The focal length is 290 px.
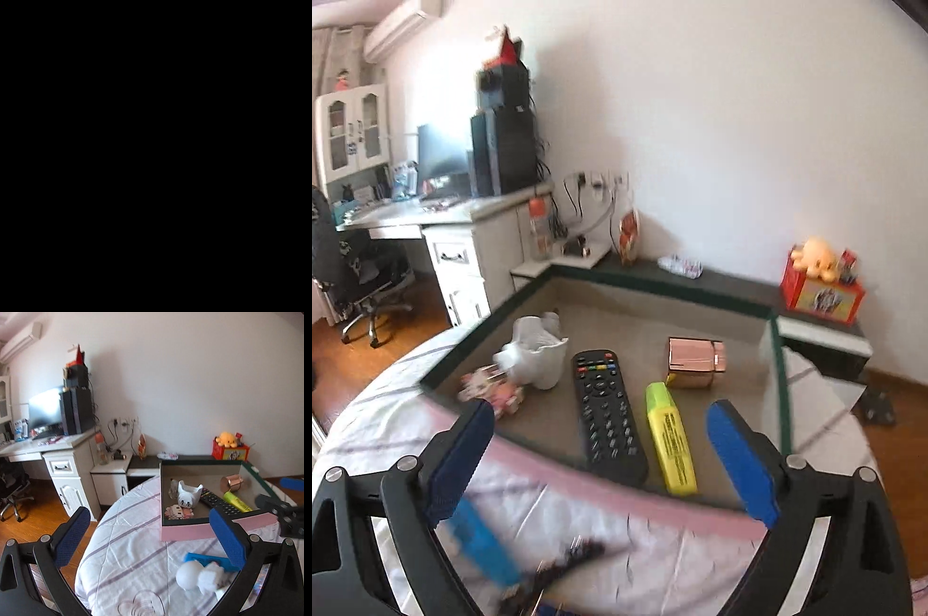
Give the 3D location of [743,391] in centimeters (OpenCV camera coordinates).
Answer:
(12.4, 8.1, 26.4)

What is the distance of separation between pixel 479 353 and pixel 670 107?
115.3 cm

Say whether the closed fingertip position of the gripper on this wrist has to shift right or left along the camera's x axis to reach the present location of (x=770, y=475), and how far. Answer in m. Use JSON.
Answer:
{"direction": "right", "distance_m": 0.050}

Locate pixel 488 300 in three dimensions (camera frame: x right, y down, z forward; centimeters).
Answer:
(-50.2, -3.4, 103.8)

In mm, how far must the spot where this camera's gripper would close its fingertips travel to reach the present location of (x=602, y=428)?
96

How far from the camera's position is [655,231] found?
1.256m

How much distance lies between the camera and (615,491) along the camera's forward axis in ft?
0.478

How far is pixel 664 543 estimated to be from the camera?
148 millimetres

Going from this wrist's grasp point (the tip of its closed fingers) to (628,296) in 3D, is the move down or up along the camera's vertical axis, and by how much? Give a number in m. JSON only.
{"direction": "up", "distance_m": 0.058}

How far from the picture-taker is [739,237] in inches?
45.15

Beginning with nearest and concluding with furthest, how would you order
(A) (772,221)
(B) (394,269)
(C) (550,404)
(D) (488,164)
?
(C) (550,404), (D) (488,164), (A) (772,221), (B) (394,269)

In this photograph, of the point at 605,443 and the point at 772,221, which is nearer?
the point at 605,443

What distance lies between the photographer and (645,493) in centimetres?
13.9

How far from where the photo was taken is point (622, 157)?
44.36 inches

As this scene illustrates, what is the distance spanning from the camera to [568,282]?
14.53 inches

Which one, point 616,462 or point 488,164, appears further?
point 488,164

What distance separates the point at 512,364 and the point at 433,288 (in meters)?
2.108

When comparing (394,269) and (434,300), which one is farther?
(434,300)

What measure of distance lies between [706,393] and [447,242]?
104.3 centimetres

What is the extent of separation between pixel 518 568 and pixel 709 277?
1.185 m

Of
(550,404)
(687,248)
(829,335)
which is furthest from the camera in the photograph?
(687,248)

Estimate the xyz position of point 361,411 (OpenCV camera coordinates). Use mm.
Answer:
(-275, 107, 205)

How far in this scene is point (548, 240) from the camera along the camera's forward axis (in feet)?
3.784

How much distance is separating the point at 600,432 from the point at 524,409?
0.078 metres

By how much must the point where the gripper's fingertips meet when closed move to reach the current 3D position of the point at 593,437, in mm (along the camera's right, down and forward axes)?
(-11, 53, 75)

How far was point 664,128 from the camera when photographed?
1.012 m

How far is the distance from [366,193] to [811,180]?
2736 mm
